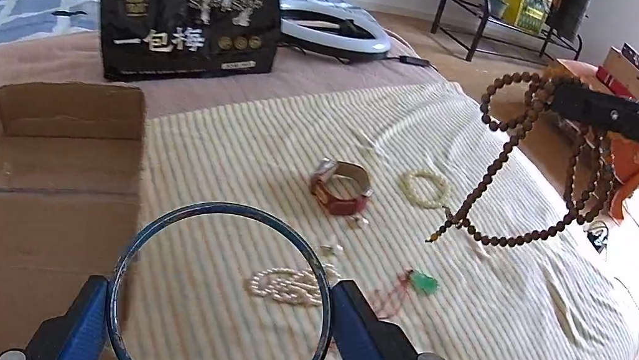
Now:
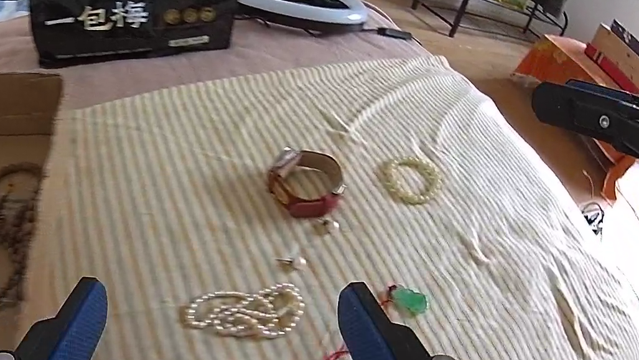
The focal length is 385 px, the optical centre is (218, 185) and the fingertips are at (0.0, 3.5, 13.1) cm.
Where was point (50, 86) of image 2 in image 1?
[130, 97]
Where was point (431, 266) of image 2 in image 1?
[441, 257]
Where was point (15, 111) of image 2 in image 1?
[93, 117]
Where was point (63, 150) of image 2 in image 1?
[140, 152]
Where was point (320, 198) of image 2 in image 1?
[352, 199]
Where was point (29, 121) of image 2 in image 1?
[105, 126]
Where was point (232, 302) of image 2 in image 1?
[286, 277]
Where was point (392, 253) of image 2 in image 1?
[410, 245]
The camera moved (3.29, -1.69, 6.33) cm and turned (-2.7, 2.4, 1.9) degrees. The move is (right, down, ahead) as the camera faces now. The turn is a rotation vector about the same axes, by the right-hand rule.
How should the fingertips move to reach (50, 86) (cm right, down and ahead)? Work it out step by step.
Same point in image 1: (130, 97)
Lens distortion: too large to triangulate
Depth ~ 27.5 cm
Right of the camera ~ -13.2 cm
Down from the camera ~ -7.8 cm
Offset = (right, down, depth) - fingertips = (-13.2, -7.8, 27.5) - (0.0, 3.5, 13.1) = (-13.2, -11.3, 14.4) cm
Between the fingers? no
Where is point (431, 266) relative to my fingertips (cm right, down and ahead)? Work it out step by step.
Same point in image 1: (441, 257)
Lens distortion: significant, but it mostly cancels in the depth
Without the rotation = (441, 257) rotated by (2.7, -2.4, -1.9) degrees = (420, 230)
Disparity in y = 230 - 266 = -36 px
Pixels from centre = 230 - 185 = 45 px
Depth = (focal length * move down - pixels from centre * move ahead) / disparity = (385 * (-1.69) - 45 * 6.33) / (-36) = (-650.65 - 284.85) / (-36) = -935.5 / (-36) = 26.0 cm
Right of the camera ~ 16.4 cm
Down from the camera ~ 6.2 cm
Offset = (right, down, depth) - fingertips = (16.4, 6.2, 26.0) - (0.0, 3.5, 13.1) = (16.4, 2.7, 12.9) cm
Between the fingers? no
